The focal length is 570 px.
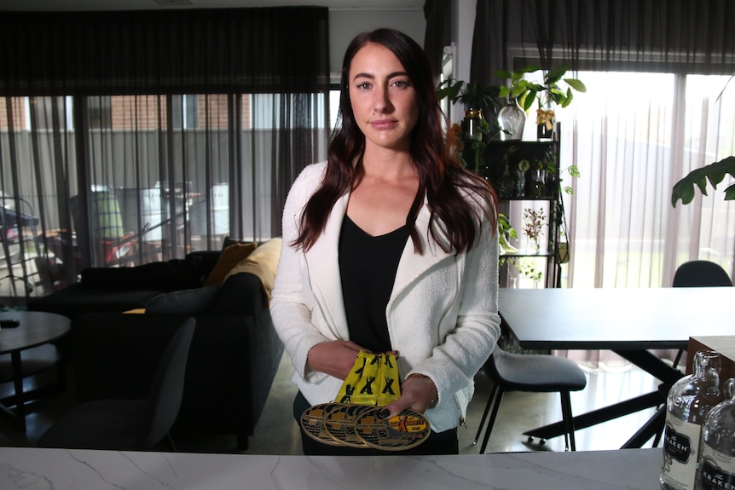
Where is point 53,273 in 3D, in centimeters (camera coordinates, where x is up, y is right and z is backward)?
(-27, -296, -532)

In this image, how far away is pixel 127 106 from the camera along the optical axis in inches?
204

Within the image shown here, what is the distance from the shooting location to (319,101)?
510 centimetres

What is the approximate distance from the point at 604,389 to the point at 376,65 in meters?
2.91

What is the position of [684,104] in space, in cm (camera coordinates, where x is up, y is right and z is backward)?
(96, 217, -387)

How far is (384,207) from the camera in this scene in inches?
43.9

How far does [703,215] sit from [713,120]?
65 centimetres

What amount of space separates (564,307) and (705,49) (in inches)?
108

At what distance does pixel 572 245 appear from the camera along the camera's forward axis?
393 cm

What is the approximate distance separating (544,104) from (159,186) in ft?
11.8

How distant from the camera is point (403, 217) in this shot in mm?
1097

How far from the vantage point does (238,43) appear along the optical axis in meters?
5.05

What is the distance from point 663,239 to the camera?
3.98 m

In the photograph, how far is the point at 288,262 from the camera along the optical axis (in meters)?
1.17

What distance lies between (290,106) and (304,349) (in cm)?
432

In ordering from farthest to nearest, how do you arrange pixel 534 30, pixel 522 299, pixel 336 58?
pixel 336 58
pixel 534 30
pixel 522 299

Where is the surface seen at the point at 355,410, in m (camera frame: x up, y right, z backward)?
(-0.25, -0.02, -0.85)

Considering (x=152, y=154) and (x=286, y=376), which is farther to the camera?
(x=152, y=154)

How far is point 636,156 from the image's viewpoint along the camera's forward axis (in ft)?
12.7

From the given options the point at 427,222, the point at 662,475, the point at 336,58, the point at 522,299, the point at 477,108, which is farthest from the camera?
the point at 336,58

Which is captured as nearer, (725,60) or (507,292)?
(507,292)

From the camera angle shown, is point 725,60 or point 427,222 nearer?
point 427,222

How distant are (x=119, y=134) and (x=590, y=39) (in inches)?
160
